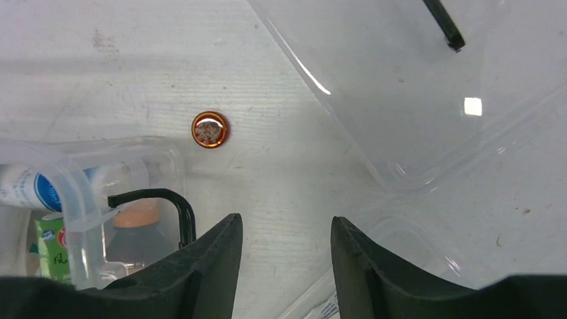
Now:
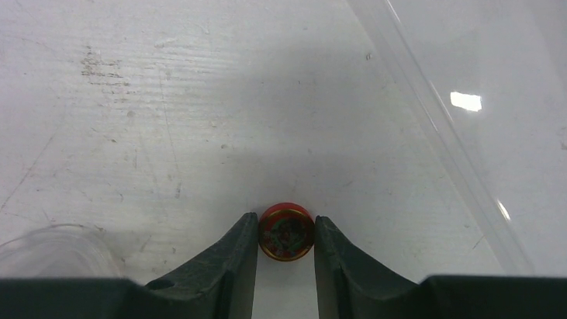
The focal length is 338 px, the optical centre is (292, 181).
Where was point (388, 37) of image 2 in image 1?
[268, 13]
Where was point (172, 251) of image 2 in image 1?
[145, 153]
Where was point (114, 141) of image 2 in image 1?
[111, 84]
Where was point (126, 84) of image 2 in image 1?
[117, 51]
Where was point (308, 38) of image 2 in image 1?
[219, 17]
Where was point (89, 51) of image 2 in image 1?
[97, 33]
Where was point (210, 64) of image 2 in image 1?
[163, 36]
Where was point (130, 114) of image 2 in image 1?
[120, 68]
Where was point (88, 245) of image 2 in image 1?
[97, 149]
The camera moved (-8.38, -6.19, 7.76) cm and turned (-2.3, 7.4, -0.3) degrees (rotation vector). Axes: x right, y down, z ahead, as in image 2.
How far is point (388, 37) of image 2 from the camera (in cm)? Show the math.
Match in image 1: (268, 13)
Lens distortion: small
Without the rotation = (268, 13) rotated by (2.3, -7.4, 0.3) degrees = (223, -8)
Disparity in x = 223 - 388 = -165 px
Pixels from centre = 223 - 292 = -69 px
Depth = (focal length × move right - pixels from centre × move ahead) / disparity = (338 × (-8.38) - (-69) × 7.76) / (-165) = (-2832.44 - (-535.44)) / (-165) = -2297 / (-165) = 13.9 cm
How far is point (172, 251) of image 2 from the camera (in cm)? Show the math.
Match in image 1: (145, 153)
Lens distortion: small
Without the rotation = (145, 153) rotated by (2.3, -7.4, 0.3) degrees = (89, 136)
Disparity in y = 136 - 251 = -115 px
Pixels from centre = 136 - 181 = -45 px
Depth = (focal length × move down - pixels from centre × move ahead) / disparity = (338 × (-6.19) - (-45) × 7.76) / (-115) = (-2092.22 - (-349.2)) / (-115) = -1743.02 / (-115) = 15.2 cm
